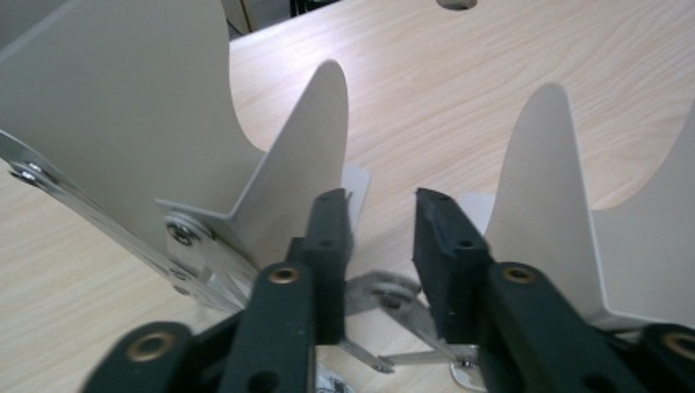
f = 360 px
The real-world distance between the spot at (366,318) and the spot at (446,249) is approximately 0.162 m.
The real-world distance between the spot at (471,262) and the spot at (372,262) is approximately 0.174 m.
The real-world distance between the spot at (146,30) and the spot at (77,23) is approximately 0.034 m.
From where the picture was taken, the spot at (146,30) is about 0.165 m away.
